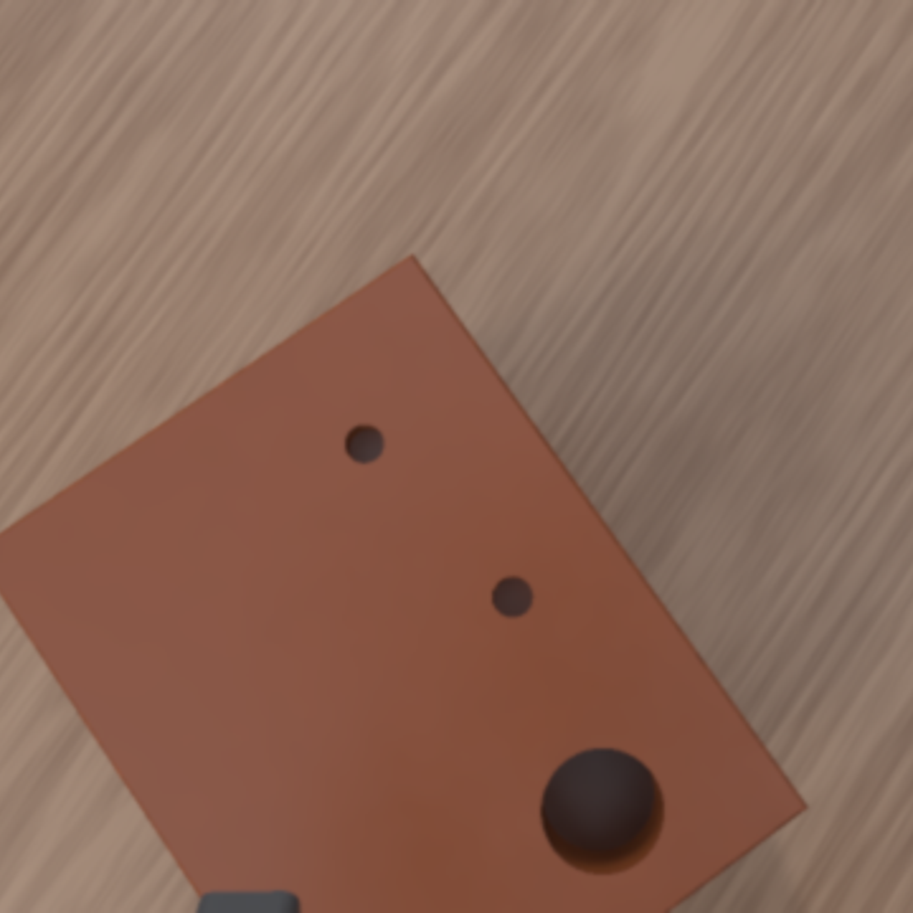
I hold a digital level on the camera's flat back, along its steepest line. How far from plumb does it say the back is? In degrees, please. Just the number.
81
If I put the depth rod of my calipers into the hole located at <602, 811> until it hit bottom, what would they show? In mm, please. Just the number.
16
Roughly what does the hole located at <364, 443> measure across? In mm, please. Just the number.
4
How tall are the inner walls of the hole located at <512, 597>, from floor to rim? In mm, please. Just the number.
4
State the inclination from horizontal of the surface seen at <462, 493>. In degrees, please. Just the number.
0
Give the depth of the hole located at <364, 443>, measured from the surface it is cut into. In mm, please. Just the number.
4
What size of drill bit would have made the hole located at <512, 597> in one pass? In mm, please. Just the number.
4
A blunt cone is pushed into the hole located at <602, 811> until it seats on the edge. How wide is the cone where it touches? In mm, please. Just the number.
13
